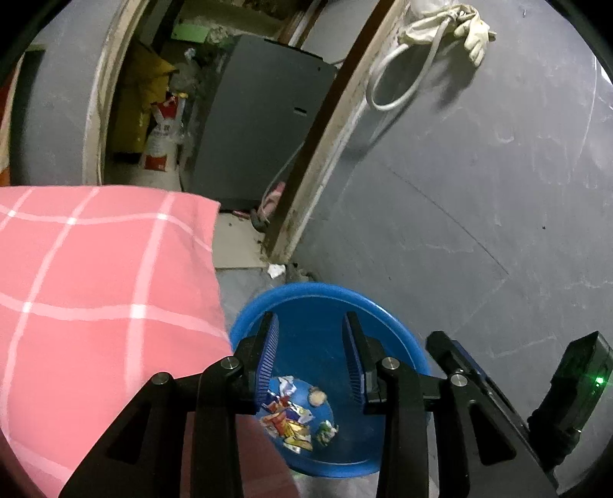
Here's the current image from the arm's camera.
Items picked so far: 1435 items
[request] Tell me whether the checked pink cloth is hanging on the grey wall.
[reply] No, the pink cloth is not hanging on the wall.
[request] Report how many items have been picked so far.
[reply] 1435 items
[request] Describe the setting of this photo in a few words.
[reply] Indoors, beside a grey wall and doorway
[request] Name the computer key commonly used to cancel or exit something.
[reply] The Escape key
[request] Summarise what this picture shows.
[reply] A gripper is held over a blue tub with some small wrappers in it, next to a pink checked cloth, with a grey wall and a doorway behind.
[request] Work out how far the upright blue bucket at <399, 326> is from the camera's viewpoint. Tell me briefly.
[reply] The range from the camera to the upright blue bucket at <399, 326> is 33.5cm.
